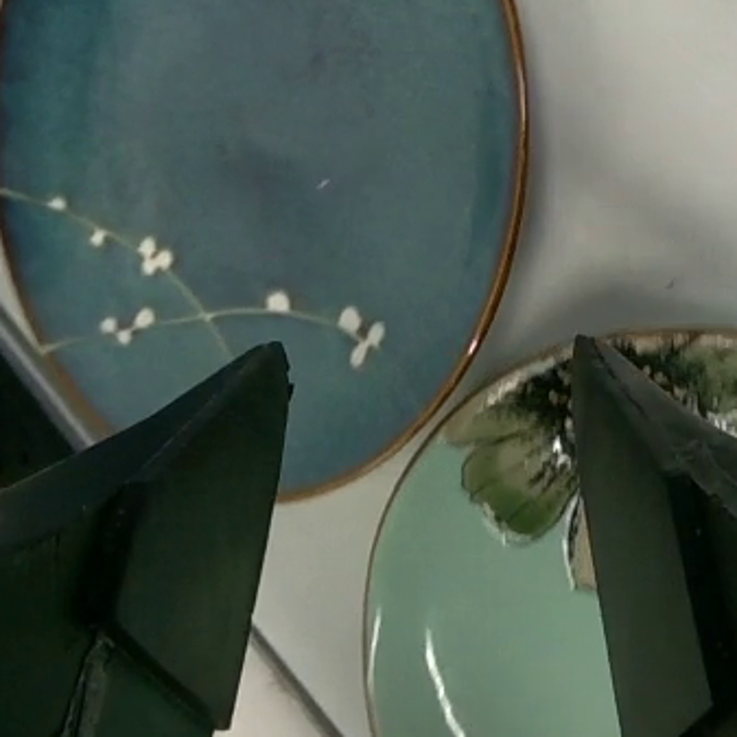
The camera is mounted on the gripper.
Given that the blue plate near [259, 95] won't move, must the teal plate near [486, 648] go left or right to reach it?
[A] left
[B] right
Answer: A
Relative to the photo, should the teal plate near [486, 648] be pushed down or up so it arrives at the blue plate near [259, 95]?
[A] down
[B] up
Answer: B
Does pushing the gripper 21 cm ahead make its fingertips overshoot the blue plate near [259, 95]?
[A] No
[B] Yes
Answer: B
